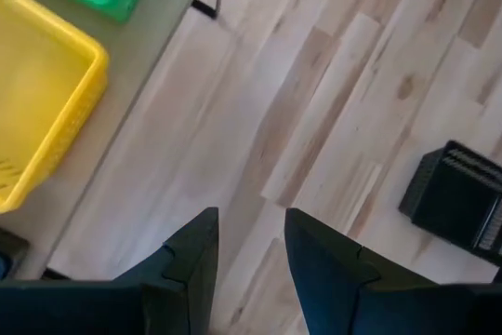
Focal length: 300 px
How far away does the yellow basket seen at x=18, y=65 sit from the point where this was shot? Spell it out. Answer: twenty-three centimetres
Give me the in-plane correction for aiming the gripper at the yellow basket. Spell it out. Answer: seventeen centimetres to the left, five centimetres up
